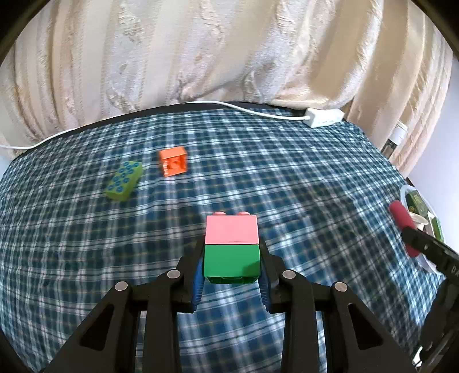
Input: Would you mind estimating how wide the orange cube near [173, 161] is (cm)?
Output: 3.4
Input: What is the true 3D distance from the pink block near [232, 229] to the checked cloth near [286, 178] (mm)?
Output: 174
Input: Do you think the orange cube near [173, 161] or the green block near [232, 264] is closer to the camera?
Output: green block
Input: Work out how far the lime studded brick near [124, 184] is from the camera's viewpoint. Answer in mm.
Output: 191
